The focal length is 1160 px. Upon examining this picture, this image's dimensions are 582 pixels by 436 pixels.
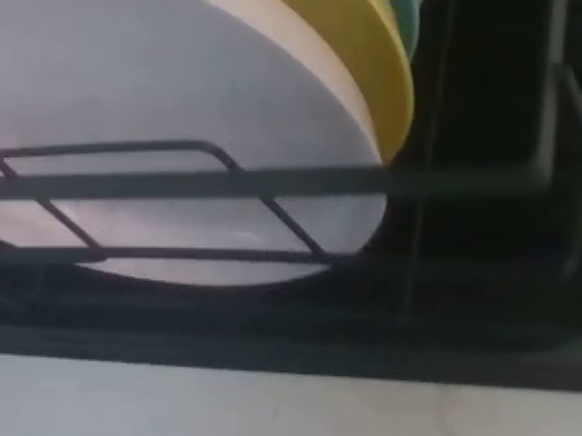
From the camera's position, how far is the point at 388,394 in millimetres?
391

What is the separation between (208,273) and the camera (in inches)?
15.77

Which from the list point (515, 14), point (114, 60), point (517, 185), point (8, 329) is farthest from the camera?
point (8, 329)

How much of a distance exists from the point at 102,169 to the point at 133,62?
5.9cm

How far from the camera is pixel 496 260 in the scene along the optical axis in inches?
13.89

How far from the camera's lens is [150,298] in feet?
1.363

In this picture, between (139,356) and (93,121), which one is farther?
(139,356)

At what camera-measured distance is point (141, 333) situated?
1.384 feet

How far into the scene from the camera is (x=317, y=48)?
0.298m

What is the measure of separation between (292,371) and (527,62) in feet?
0.438

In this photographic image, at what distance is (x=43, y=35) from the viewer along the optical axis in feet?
1.033

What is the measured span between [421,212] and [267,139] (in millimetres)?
69

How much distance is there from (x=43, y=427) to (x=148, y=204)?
4.31 inches

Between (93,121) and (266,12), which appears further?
(93,121)

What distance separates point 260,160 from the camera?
33.9 centimetres

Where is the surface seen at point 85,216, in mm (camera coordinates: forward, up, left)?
(402, 1, 71)

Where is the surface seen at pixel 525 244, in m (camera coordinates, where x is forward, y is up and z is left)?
(0.351, -0.008, -0.071)

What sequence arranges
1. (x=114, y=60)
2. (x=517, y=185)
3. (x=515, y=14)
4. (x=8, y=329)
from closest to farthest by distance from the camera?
(x=517, y=185)
(x=114, y=60)
(x=515, y=14)
(x=8, y=329)

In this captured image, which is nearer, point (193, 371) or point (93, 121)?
point (93, 121)

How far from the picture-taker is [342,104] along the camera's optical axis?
304 mm

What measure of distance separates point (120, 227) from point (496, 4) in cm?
15.1

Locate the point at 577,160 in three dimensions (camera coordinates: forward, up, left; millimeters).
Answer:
(352, 18, -88)

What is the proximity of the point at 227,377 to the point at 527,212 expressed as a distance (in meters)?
0.129
